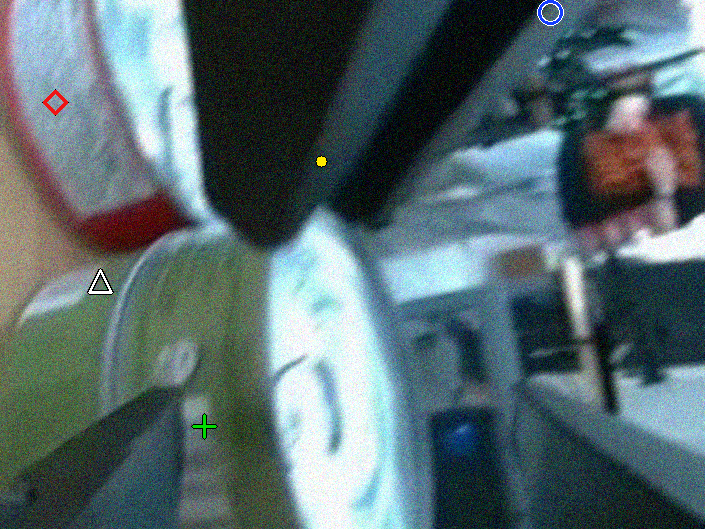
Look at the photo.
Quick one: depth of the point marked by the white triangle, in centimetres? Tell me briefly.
Roughly 14.1 cm from the viewpoint.
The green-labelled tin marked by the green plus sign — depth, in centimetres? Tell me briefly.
Estimated at 11.5 cm.
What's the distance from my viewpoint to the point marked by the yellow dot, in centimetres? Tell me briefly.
The camera is 6.8 cm from the point marked by the yellow dot.
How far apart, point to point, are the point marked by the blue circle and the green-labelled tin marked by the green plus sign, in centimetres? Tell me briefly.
Just about 7.8 cm.
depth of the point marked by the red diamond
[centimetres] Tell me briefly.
Close to 15.4 cm.
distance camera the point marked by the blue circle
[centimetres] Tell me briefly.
I'd estimate 7.7 cm.
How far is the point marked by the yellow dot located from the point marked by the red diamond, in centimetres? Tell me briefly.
My estimate is 10.8 cm.
